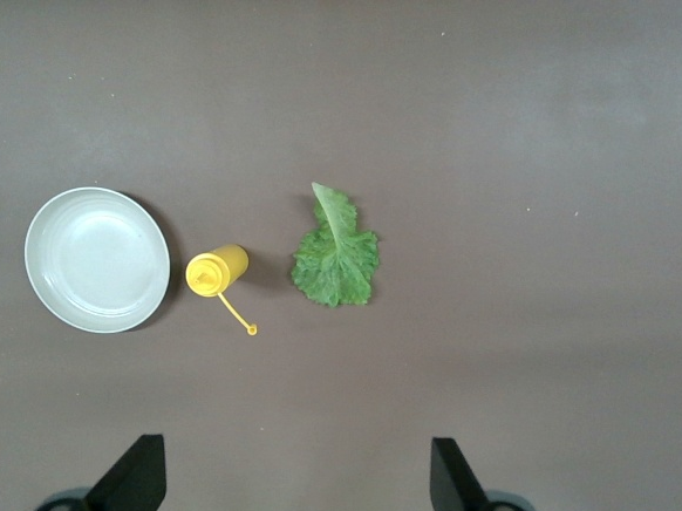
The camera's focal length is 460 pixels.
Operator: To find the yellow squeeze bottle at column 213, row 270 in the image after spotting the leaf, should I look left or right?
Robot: Left
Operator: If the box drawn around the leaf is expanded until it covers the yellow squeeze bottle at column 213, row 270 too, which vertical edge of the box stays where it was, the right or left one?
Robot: Right
